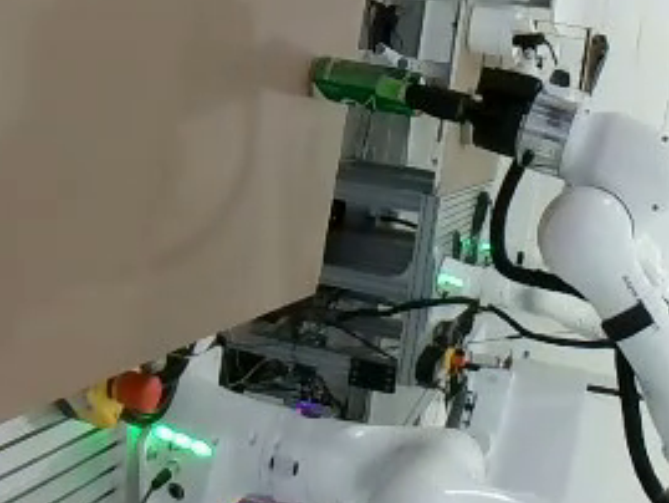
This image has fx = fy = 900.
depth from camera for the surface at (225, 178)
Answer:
Looks like 869 mm.
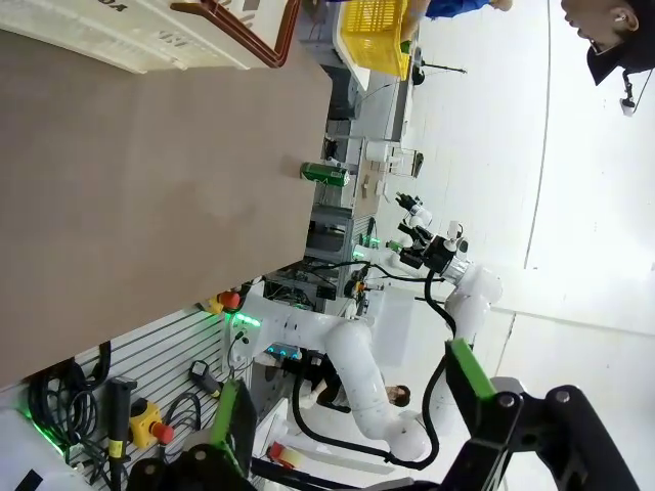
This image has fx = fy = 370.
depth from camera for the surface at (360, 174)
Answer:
Looks like 2638 mm.
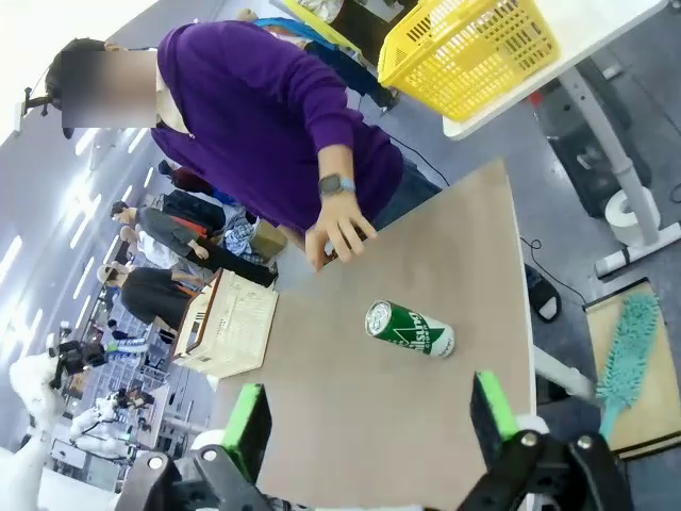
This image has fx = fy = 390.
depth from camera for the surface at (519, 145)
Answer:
Looks like 1817 mm.
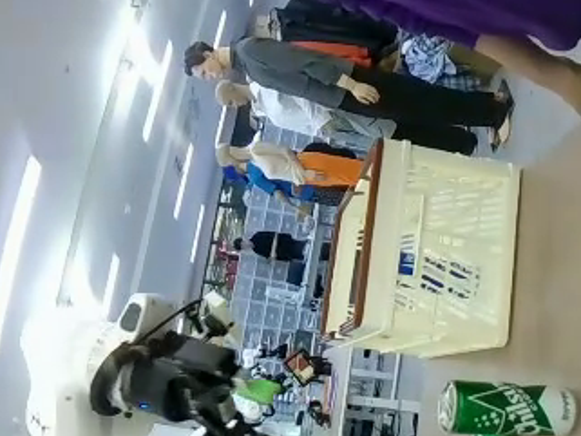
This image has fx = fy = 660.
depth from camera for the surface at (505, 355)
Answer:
Looks like 792 mm.
